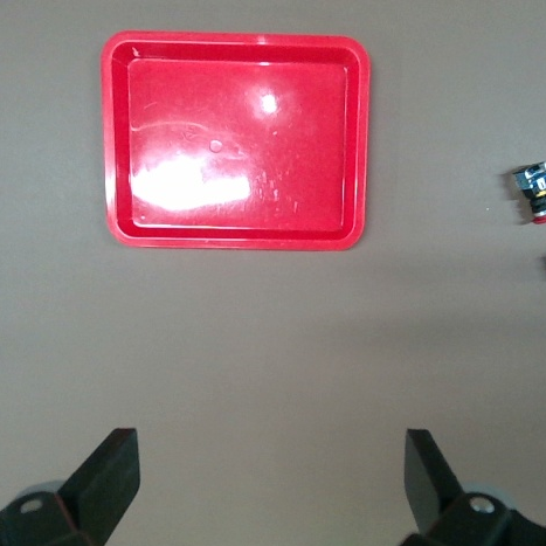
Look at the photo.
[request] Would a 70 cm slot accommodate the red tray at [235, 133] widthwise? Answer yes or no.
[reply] yes
